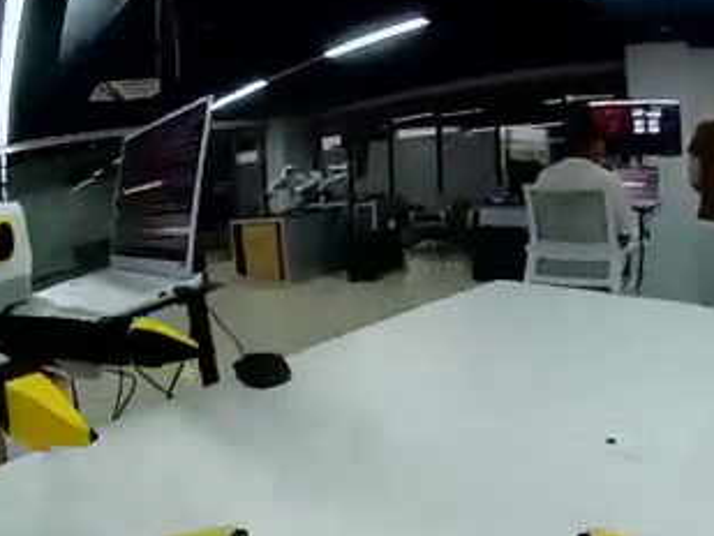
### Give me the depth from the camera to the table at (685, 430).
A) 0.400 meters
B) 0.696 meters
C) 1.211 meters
A)

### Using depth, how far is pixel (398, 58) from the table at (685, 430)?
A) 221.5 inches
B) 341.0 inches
A)

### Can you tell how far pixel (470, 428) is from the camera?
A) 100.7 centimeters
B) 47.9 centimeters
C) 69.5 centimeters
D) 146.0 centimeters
B)

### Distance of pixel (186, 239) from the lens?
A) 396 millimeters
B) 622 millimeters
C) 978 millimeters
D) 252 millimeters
B)

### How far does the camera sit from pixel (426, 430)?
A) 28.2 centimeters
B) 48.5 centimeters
B)

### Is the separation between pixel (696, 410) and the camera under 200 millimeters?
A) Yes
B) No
B)

